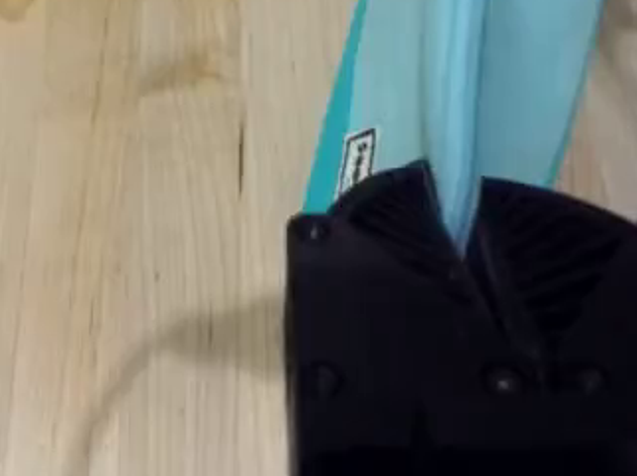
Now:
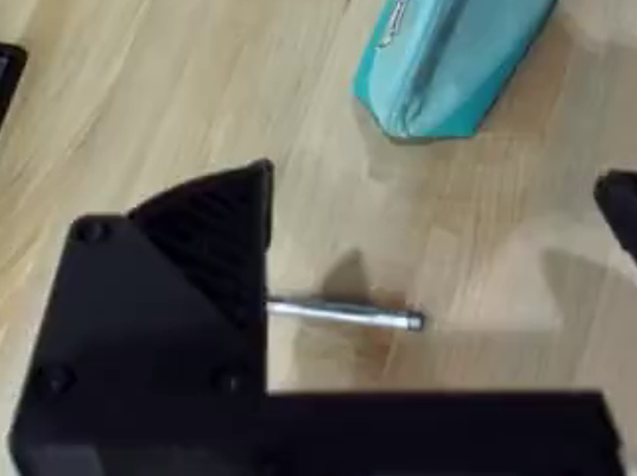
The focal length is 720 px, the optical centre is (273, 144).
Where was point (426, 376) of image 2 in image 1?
out of view
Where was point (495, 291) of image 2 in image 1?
out of view
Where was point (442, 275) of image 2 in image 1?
out of view
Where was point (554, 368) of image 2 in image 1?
out of view
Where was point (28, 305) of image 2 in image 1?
out of view
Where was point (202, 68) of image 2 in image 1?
[44, 354]
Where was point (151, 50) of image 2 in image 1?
out of view
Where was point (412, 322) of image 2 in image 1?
out of view
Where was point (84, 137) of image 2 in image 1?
out of view
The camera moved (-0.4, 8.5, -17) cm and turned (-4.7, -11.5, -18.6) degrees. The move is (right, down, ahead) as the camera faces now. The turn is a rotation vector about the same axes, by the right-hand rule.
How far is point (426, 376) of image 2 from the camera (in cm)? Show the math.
Match in image 1: out of view, so can't triangulate
Depth by eye ≈ 37.5 cm
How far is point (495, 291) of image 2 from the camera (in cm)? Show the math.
Match in image 1: out of view, so can't triangulate
Depth by eye ≈ 37.9 cm
